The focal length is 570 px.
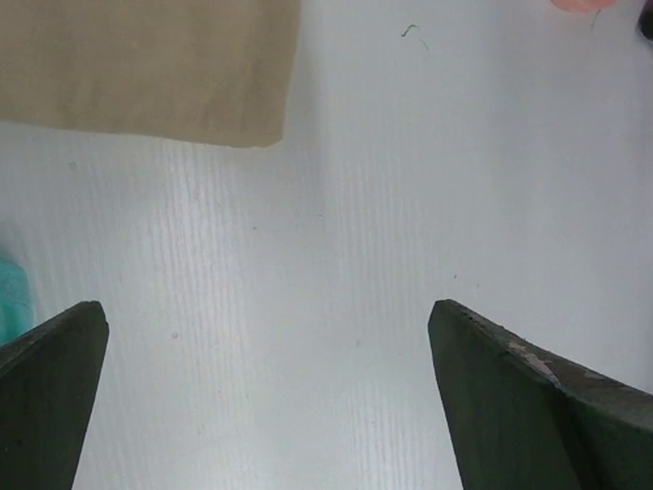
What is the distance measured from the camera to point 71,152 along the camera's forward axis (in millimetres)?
207

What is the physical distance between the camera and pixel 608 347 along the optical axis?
1.410 feet

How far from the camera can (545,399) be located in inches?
3.55

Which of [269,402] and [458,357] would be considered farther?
[269,402]

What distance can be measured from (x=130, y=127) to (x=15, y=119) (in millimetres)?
40

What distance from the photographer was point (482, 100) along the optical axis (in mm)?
309

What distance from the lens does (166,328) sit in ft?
0.805

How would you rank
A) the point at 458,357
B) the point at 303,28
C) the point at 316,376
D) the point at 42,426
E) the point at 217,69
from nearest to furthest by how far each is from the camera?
the point at 42,426, the point at 458,357, the point at 217,69, the point at 303,28, the point at 316,376

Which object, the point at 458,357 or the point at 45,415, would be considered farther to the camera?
the point at 458,357

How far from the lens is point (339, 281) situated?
0.945ft

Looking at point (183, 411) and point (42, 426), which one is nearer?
point (42, 426)

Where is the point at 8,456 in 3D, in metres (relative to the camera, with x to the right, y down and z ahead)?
(-0.052, 0.035, 0.089)

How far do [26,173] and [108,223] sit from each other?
0.118 feet

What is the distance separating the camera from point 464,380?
126 millimetres

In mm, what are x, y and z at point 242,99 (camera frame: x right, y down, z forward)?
(-33, -58, 223)

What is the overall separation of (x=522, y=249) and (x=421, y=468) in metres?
0.147

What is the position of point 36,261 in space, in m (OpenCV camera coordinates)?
(-0.112, 0.006, 0.210)

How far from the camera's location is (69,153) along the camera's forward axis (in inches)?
8.15

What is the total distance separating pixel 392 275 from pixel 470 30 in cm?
13.1

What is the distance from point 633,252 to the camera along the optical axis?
1.363ft

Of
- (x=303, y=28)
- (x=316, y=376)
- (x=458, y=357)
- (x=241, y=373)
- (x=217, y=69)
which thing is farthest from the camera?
(x=316, y=376)

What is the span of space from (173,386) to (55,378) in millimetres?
151

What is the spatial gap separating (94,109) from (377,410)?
221 millimetres
